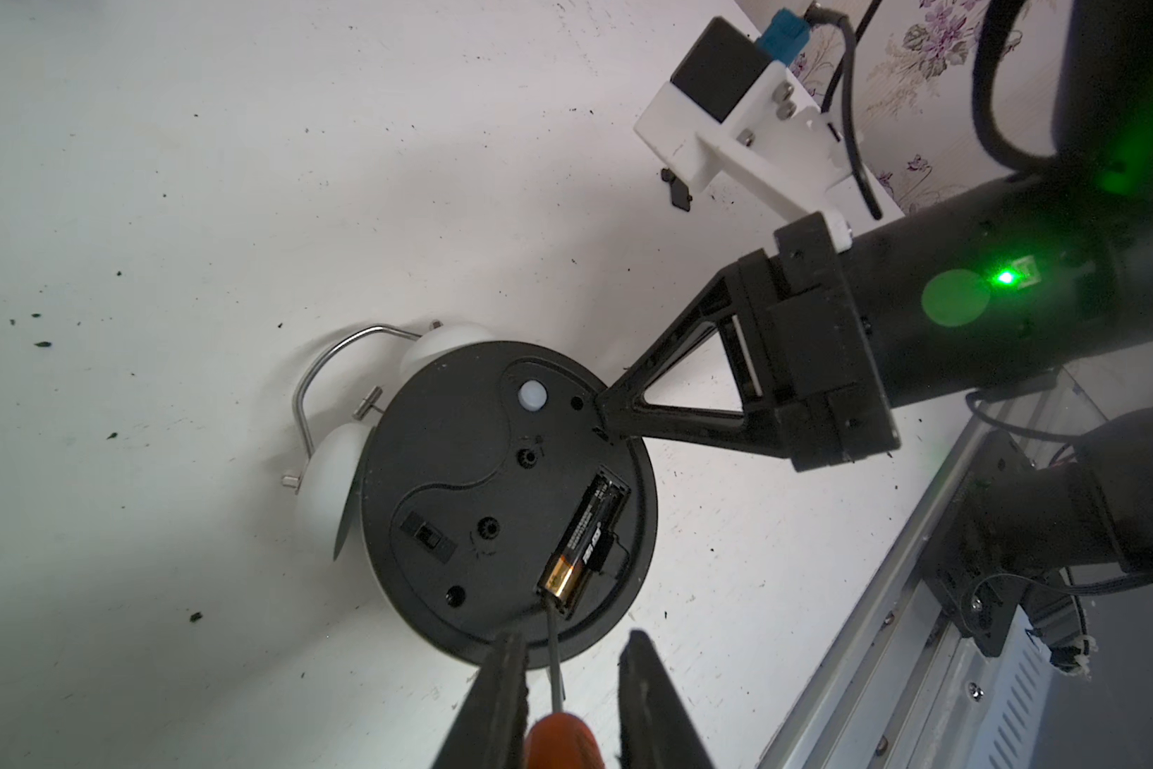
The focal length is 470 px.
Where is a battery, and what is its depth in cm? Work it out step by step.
Location: (587, 541)
Opposite edges: (555, 603), (619, 480)
Apparent size = sqrt((619 - 555)**2 + (603 - 480)**2) = 139 px
True size ~ 5.2 cm
Distance from the camera = focal length * true size / apparent size = 470 * 5.2 / 139 = 17.6 cm
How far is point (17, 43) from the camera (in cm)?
22.5
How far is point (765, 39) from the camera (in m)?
0.168
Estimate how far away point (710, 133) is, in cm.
17.1
